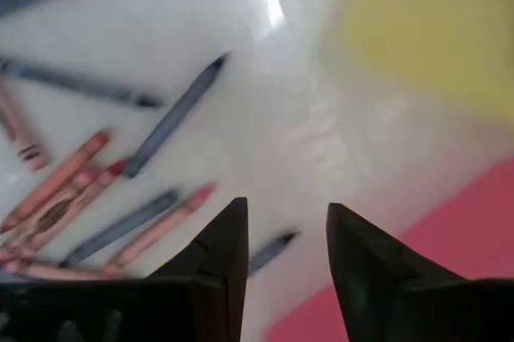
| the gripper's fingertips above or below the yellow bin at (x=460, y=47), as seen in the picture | below |
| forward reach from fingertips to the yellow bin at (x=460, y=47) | 0.10 m |
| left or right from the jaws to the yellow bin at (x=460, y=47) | right |
